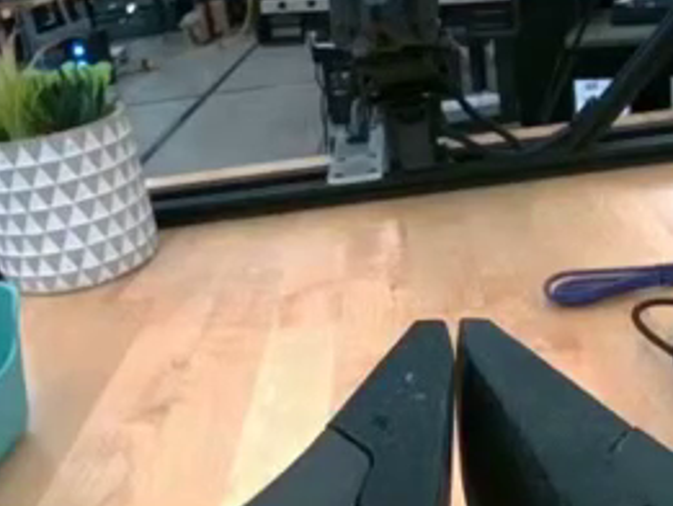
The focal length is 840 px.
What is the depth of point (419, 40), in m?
0.56
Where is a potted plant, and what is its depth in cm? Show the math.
Location: (47, 145)
Edges: (28, 71), (82, 287)
Apparent size = √((82 − 28)² + (287 − 71)²) = 223 px
Physical size ≈ 17.0 cm
Depth = focal length × physical size / apparent size = 840 × 17.0 / 223 = 64.0 cm
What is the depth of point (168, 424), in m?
0.45
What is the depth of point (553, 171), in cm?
74.9
